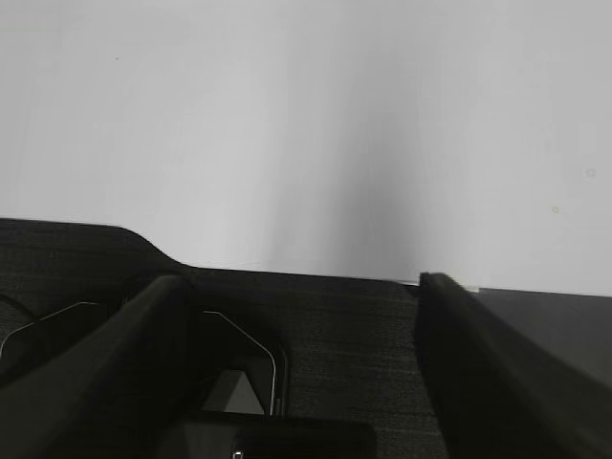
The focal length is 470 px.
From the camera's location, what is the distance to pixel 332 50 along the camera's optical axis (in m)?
0.341

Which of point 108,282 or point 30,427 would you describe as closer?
point 30,427

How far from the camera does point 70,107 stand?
34.0cm

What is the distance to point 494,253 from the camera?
12.77 inches

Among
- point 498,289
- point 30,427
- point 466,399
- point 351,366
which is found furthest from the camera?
point 351,366

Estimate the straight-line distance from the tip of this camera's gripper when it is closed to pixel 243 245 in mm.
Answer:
212

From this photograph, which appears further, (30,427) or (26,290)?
(26,290)

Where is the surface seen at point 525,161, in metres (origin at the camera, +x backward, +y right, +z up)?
(-0.330, 0.152, 0.036)

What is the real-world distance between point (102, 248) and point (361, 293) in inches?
20.36

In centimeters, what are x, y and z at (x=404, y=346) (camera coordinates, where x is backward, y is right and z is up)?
(-88.6, 18.2, -25.4)

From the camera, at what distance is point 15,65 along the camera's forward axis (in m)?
0.343

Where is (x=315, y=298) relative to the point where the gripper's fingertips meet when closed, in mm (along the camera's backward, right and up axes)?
(-773, 15, -140)

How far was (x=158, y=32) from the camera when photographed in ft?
1.130

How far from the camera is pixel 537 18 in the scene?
0.340 m

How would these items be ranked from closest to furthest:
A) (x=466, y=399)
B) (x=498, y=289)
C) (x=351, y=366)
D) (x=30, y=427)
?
(x=30, y=427)
(x=466, y=399)
(x=498, y=289)
(x=351, y=366)

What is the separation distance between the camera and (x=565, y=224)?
325 mm

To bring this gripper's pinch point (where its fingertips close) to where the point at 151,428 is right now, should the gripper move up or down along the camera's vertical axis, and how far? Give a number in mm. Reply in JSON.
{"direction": "down", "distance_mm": 19}

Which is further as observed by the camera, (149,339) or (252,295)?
(252,295)

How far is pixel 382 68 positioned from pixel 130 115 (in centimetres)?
18.5

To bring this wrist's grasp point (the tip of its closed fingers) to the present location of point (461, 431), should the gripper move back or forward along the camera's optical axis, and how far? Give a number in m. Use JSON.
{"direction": "back", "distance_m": 0.026}

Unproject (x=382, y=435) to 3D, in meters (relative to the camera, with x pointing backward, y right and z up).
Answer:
(-0.866, 0.137, -0.410)

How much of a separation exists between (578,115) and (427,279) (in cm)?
28.6

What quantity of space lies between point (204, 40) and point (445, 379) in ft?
1.010

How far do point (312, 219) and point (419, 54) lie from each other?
142 mm

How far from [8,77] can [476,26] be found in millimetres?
341

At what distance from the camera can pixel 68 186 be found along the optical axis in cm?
33.5

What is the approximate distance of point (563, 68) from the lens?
33.6 cm
